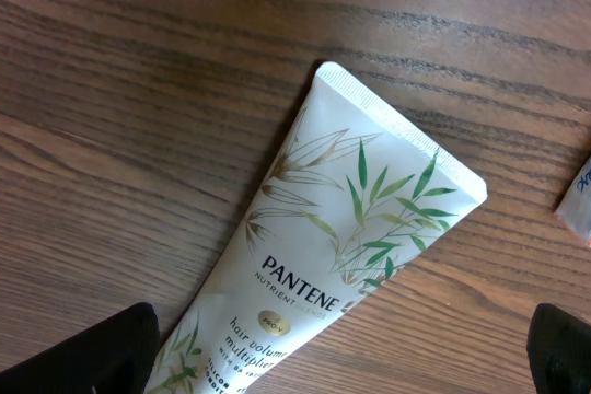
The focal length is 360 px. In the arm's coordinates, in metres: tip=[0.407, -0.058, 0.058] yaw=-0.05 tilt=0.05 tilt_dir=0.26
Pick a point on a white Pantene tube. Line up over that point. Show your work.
White Pantene tube: pixel (364, 193)
Spot straight below the gripper: (329, 254)
Gap right in the picture ≈ 0.013 m
Gap up in the picture ≈ 0.019 m
Picture right, in the arm's axes = (cos(yaw), sin(yaw)) = (cos(-0.05), sin(-0.05)) = (0.999, -0.050)
Picture up, in the arm's axes = (-sin(yaw), cos(yaw)) = (0.050, 0.999)
Move = gap right × picture right + gap up × picture up = 0.013 × (0.999, -0.050) + 0.019 × (0.050, 0.999) = (0.014, 0.018) m
Target = tip + move = (0.407, -0.058) + (0.014, 0.018) = (0.421, -0.040) m
Distance to move = √(0.014² + 0.018²) = 0.023 m
Lined up before moving (within 0.02 m)? 0.023 ≥ 0.02, so no
